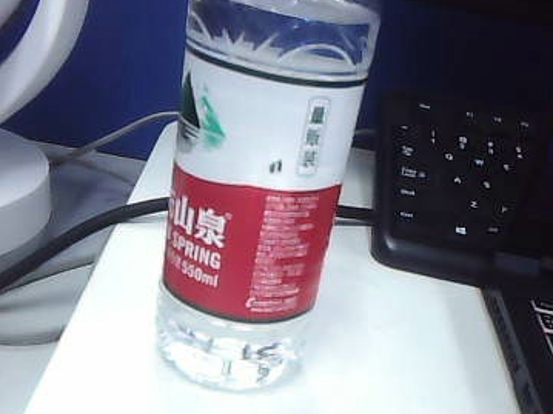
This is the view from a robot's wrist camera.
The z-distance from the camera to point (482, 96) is 577 mm.
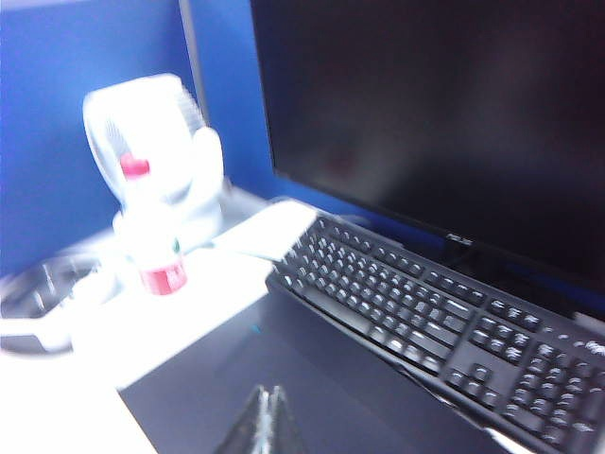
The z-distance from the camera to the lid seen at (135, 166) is 510 mm.
